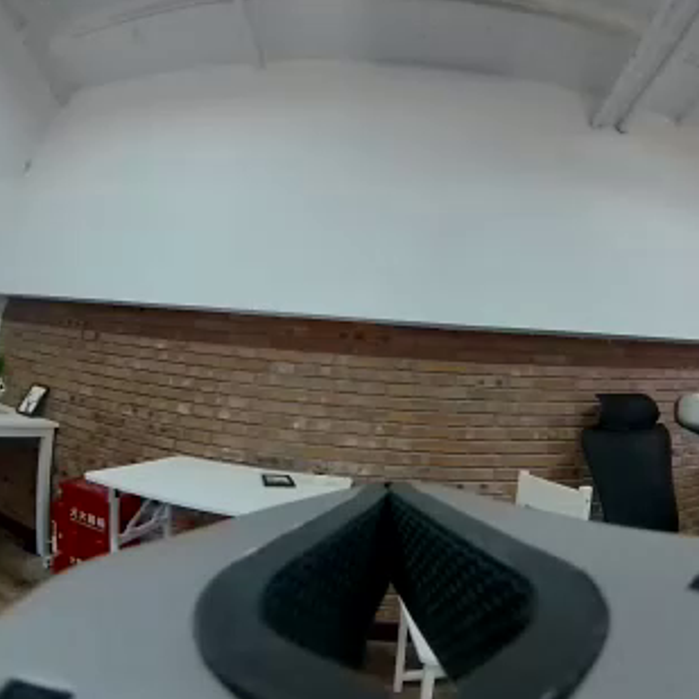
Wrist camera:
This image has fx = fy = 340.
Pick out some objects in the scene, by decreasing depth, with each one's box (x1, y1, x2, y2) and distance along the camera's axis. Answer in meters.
- black office chair: [581, 394, 679, 532], 1.196 m
- white folding chair: [516, 471, 593, 520], 1.004 m
- small white side table: [84, 457, 351, 552], 0.917 m

